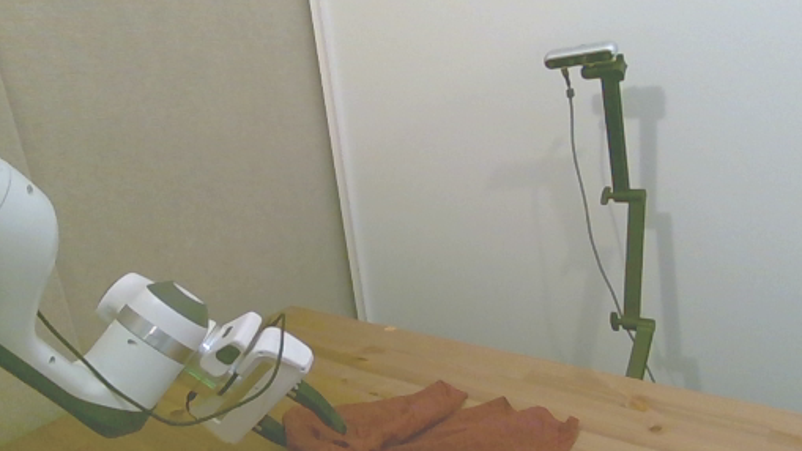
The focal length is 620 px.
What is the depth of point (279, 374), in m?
0.787
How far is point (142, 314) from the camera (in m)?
0.680
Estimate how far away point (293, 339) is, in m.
0.796
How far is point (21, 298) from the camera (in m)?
0.541
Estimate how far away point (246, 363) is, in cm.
77.8
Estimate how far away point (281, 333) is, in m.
0.793
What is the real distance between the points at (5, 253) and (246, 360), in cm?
33.0
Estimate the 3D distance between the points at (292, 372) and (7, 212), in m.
0.390
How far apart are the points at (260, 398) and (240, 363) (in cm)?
6.7
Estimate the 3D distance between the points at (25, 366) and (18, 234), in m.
0.146
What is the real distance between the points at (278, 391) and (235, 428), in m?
0.100
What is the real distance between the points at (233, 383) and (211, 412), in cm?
7.0
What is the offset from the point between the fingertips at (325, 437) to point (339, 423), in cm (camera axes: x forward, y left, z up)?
-2.5, -2.1, 2.7
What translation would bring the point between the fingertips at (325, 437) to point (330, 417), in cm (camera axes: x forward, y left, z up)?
-3.3, -0.9, 3.8
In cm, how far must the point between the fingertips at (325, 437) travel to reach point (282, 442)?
6.0
